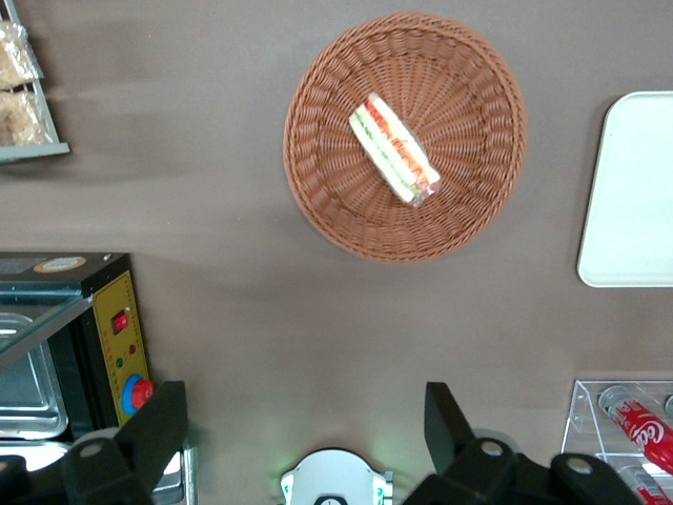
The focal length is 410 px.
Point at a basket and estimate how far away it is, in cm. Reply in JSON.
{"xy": [327, 195], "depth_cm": 55.3}
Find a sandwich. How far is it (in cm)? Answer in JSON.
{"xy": [394, 150], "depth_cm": 45.9}
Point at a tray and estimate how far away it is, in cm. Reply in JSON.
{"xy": [631, 189], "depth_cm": 55.5}
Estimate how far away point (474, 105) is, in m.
0.516
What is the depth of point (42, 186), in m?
0.578
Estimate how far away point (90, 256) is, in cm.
58.1
